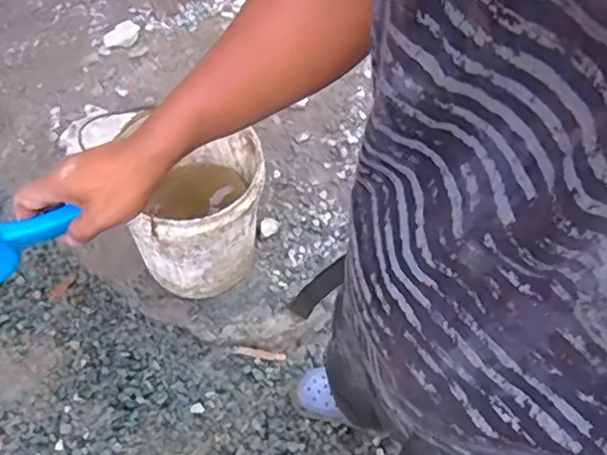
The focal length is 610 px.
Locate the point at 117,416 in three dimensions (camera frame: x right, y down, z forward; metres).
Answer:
(-0.373, 0.380, 1.212)

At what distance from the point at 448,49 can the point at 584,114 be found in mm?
64

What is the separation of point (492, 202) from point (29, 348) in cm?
127.3

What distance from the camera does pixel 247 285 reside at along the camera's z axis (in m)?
1.419

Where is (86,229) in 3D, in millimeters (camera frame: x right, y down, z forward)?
(-196, 2, 545)

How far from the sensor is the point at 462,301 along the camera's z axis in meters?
0.311

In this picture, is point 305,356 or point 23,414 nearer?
point 23,414

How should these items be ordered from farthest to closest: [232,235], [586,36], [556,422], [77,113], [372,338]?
1. [77,113]
2. [232,235]
3. [372,338]
4. [556,422]
5. [586,36]

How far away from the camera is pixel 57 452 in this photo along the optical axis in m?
1.166

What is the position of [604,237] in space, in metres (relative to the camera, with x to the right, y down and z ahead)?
(0.112, 0.004, 0.228)

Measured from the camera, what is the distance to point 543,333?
28.3cm

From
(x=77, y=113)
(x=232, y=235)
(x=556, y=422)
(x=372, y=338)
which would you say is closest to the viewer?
(x=556, y=422)

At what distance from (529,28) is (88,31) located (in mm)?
1834

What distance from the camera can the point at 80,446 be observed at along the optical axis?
1.169m

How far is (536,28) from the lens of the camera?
217mm

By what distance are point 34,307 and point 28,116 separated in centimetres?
62.5

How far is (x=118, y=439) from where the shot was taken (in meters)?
1.192

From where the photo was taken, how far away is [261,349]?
1399mm

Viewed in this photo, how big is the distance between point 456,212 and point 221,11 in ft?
5.417

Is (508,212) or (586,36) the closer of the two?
(586,36)

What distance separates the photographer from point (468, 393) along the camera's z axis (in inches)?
12.99

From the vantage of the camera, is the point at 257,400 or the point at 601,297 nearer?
the point at 601,297

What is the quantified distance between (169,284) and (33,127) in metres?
0.715
